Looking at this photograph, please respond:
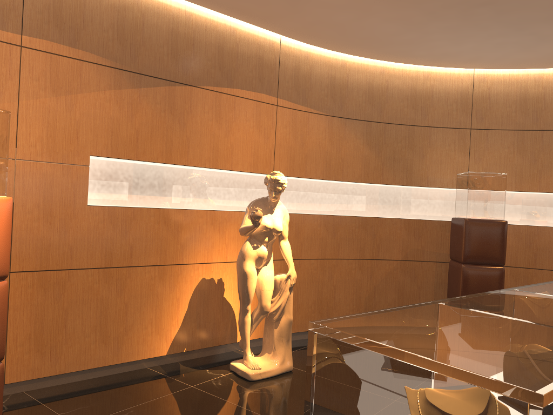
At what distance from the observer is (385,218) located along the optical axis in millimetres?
5850

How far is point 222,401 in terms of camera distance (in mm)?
3687

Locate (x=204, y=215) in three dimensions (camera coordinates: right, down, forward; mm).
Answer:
(-688, 80, 4604)

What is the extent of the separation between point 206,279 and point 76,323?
1239mm

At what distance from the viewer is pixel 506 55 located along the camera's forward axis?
5265mm

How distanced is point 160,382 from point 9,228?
1.89 m

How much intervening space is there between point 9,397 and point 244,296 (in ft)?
6.36

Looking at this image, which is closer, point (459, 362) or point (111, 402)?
point (459, 362)

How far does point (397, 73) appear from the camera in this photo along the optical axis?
19.2 feet

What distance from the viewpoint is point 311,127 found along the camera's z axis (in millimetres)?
5437

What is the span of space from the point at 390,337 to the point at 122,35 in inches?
145

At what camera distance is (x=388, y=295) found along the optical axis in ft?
19.3

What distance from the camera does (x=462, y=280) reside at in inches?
201

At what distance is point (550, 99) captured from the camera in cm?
572

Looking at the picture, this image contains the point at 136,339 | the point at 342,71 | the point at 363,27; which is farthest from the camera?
the point at 342,71

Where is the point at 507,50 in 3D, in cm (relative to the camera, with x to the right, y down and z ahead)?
(246, -167, 511)

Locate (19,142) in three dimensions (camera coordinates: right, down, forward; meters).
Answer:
(-1.90, -0.48, 3.54)

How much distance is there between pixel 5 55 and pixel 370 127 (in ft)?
12.7

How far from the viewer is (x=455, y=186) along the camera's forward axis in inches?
233

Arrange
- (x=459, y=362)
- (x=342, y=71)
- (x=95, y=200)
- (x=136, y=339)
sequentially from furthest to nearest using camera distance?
(x=342, y=71)
(x=136, y=339)
(x=95, y=200)
(x=459, y=362)

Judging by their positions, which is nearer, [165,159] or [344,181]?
[165,159]

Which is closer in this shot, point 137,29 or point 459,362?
point 459,362

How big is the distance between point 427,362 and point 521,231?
545 centimetres
